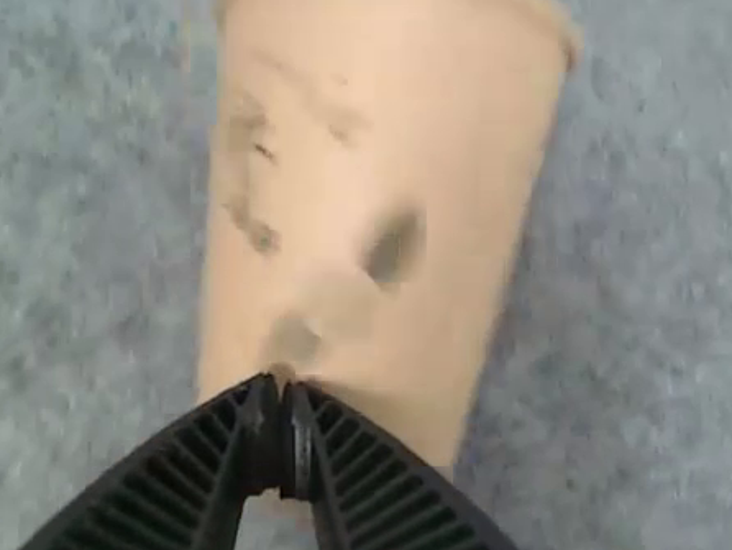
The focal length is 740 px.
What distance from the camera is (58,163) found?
0.566 ft

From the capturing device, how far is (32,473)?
16.0 cm

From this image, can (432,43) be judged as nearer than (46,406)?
Yes

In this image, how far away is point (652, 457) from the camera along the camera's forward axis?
0.209 m

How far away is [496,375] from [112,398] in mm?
98

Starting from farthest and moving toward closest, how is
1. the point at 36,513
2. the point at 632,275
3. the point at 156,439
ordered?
1. the point at 632,275
2. the point at 36,513
3. the point at 156,439

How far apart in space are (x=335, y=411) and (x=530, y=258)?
3.92 inches

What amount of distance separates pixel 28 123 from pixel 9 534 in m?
0.093

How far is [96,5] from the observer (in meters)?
0.182

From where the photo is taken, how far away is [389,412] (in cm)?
14.9

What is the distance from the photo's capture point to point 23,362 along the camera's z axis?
0.535 ft

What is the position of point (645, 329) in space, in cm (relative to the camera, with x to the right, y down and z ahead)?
(8.0, 1.6, 21.5)

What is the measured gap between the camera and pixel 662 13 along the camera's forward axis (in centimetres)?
23.8

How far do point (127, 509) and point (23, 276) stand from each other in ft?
0.294

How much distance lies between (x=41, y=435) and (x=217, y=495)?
0.078 meters

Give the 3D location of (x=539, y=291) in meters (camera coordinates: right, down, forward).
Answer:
(0.048, 0.005, 0.207)

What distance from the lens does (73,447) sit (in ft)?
0.536

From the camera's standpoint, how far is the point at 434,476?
0.105 m

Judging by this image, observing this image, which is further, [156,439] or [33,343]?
[33,343]

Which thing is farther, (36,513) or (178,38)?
(178,38)

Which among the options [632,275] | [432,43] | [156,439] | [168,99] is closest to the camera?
[156,439]

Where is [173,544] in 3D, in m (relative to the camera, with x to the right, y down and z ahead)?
(-0.024, 0.034, 0.091)
